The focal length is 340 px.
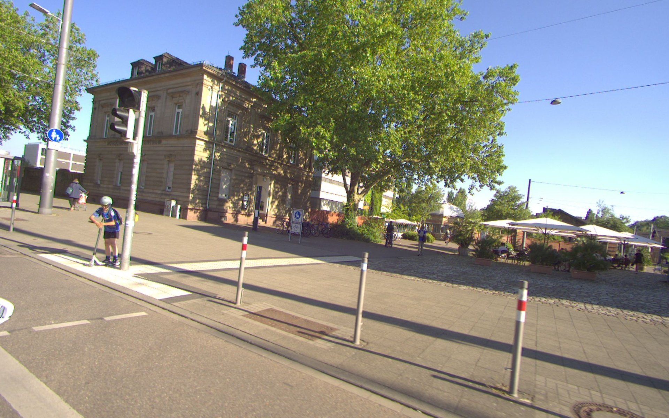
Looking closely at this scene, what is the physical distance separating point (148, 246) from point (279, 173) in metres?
19.4

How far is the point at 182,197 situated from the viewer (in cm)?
2291

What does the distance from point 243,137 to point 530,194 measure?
3826 cm

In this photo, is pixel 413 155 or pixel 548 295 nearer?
pixel 548 295

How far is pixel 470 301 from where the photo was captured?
303 inches

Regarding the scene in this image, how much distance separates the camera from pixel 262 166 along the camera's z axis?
2740 centimetres

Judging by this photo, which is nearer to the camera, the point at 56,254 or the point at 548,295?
the point at 56,254

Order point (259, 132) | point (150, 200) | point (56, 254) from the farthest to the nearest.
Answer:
point (259, 132), point (150, 200), point (56, 254)

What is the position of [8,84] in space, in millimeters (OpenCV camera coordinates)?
(-26484, -10437, 27839)

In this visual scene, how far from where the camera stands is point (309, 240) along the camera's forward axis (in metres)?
20.9

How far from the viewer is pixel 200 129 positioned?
2271 cm

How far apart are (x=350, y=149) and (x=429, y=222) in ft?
108

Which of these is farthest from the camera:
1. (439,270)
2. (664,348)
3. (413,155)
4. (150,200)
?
(413,155)

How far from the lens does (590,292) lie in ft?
35.7

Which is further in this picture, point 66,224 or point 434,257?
point 434,257

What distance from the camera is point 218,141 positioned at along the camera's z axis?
23633mm

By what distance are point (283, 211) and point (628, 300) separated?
24.4 meters

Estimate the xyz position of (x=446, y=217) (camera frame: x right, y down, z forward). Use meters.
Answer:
(15.02, -0.14, 46.67)

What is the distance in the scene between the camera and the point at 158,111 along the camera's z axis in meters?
25.4

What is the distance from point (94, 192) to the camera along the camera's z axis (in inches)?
1168

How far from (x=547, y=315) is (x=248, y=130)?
23.7 m

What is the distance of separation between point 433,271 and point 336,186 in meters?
51.1

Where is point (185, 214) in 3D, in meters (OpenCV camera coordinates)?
(-9.91, -0.25, 22.58)
